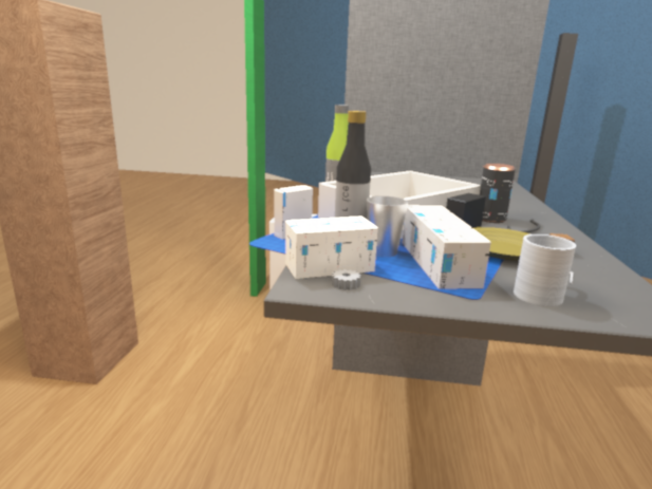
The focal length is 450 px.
Prompt: Can you tell how far the box at pixel column 330, row 246 is from the camera? Reply in plain English.
Response: Relative to the camera, the box at pixel column 330, row 246 sits at a depth of 26.2 in.

Prompt: As seen in the photo, which lies farther from the camera: the bottle at pixel column 353, row 171 or the mug at pixel column 543, row 269? Reply in plain English.
Response: Of the two, the bottle at pixel column 353, row 171 and the mug at pixel column 543, row 269, the farther is the bottle.

Prompt: Which is the closer of the two, pixel column 300, row 295 or the can at pixel column 497, row 191? Reply in plain English.
Response: For pixel column 300, row 295 versus the can at pixel column 497, row 191, closer to the camera is pixel column 300, row 295.

Prompt: What's the as-the-crow-flies distance from the box at pixel column 330, row 246 to the can at pixel column 497, row 191? Reply in plain English.
Response: A string stretched from the box at pixel column 330, row 246 to the can at pixel column 497, row 191 would measure 19.3 in.

Prompt: Need depth of pixel column 579, row 282 from the camera. Reply in plain English.
Response: The z-distance from the camera to pixel column 579, row 282 is 27.5 in.

